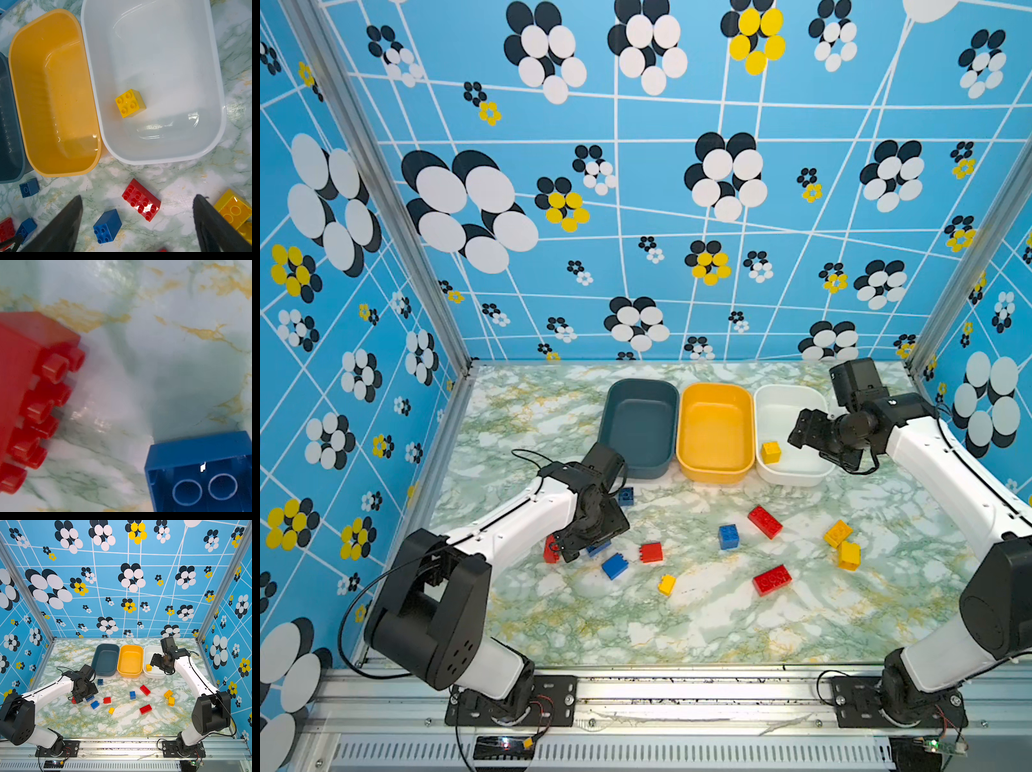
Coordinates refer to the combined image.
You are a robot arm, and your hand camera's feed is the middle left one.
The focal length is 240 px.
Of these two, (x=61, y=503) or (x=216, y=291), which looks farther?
(x=61, y=503)

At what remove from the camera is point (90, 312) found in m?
0.116

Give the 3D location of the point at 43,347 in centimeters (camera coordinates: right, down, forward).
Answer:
(-2.4, -1.1, 9.3)

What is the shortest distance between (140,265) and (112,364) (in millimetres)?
41

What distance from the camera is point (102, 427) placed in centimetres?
12.8

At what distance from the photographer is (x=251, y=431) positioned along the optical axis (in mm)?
111

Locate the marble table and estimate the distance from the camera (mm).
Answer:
(221,315), 102 mm

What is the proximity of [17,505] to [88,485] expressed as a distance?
1.53 inches

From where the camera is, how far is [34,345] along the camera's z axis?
9.3 centimetres

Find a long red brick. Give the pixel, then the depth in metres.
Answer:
(2, 405), 0.101 metres

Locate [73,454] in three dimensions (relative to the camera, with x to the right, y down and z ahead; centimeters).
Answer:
(-2.4, 3.2, 13.6)

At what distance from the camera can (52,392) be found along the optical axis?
0.114 meters

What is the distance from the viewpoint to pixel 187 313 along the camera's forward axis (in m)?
0.105

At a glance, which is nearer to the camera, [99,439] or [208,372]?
[208,372]

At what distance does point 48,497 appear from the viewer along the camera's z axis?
14.6 centimetres

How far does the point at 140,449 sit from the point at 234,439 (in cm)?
4.8

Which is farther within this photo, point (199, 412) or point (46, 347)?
point (199, 412)

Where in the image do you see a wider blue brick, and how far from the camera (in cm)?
(202,479), 10.7 cm

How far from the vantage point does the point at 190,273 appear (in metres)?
0.101
